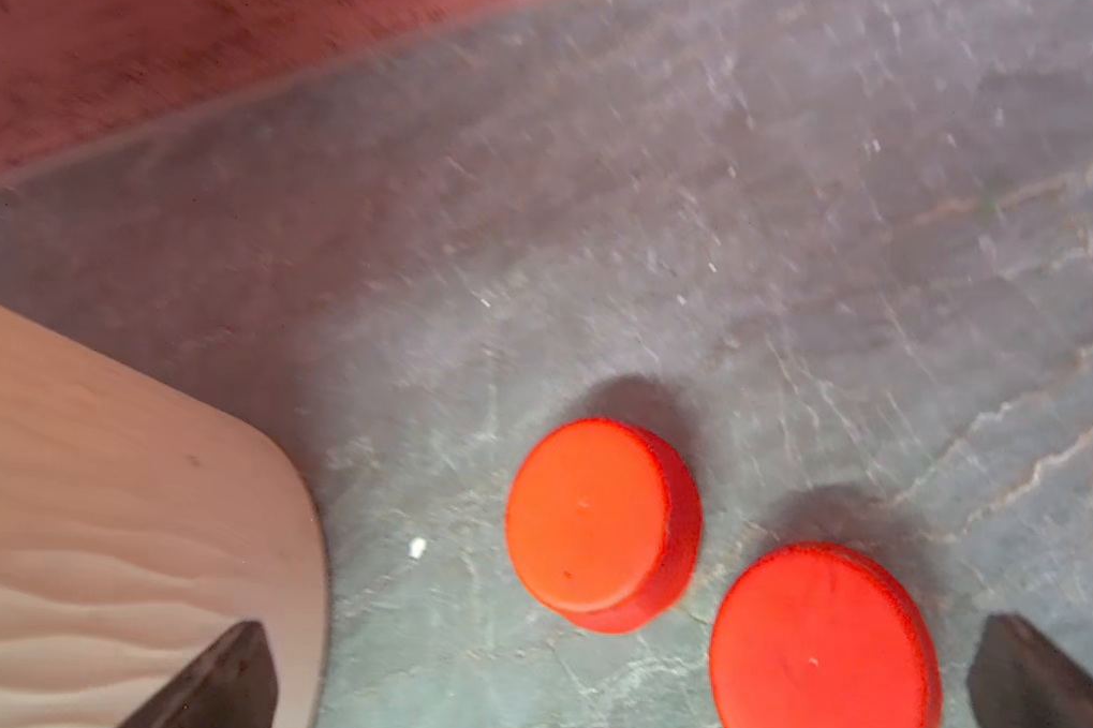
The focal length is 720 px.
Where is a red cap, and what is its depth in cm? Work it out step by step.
Pixel: (817, 654)
Edges: (716, 706), (934, 651)
Apparent size = √((934 - 716)² + (706 - 651)²) = 225 px
Actual size ≈ 6.6 cm
Distance from the camera = focal length × actual size / apparent size = 720 × 6.6 / 225 = 21.1 cm
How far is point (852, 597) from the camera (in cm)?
22.1
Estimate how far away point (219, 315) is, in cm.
40.5
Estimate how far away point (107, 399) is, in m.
0.255
